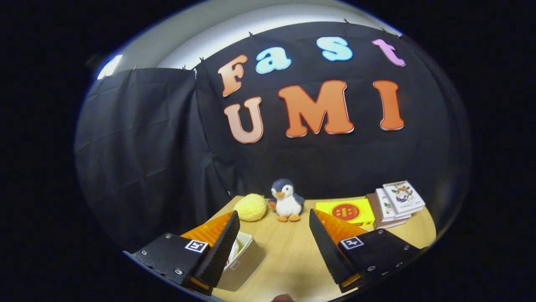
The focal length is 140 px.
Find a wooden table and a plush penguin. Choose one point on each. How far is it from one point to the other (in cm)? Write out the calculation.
Wooden table: at (289, 256), depth ≈ 36.3 cm
Plush penguin: at (287, 199), depth ≈ 59.8 cm
Offset in the image plane ≈ 18.2 cm
Depth offset = 59.8 - 36.3 = 23.5 cm
Distance = sqrt(offset in the image plane^2 + depth offset^2) = sqrt(18.2^2 + 23.5^2) = 29.7 cm
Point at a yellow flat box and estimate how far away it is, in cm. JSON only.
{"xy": [347, 212], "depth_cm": 48.7}
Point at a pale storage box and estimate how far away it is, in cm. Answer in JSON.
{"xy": [243, 256], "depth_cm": 26.6}
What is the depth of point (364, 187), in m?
0.656
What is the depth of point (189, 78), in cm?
95.3
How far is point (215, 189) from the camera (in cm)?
109.4
